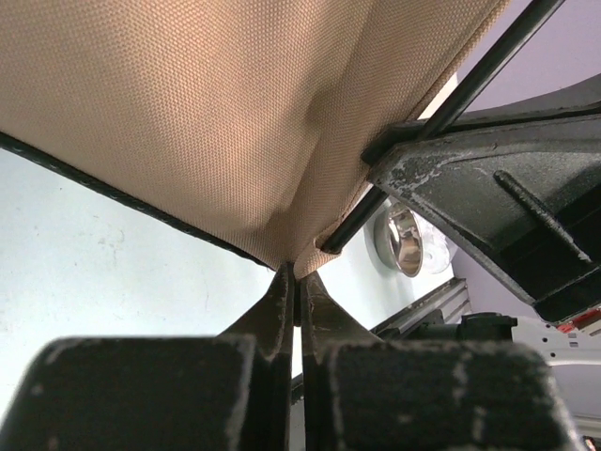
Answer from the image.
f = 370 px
Q: What distance separates the surface at (x=275, y=214) from the camera? I need it in centimeters.
A: About 15.3 cm
Q: What distance separates the surface at (x=316, y=35) from the camera? I need it in centimeters.
A: About 10.9 cm
Q: What distance separates the surface at (x=248, y=145) from the camera? I need it in centimeters.
A: About 12.9 cm
Q: What distance separates the surface at (x=256, y=87) from the camera? I need it in centimeters.
A: About 11.7 cm
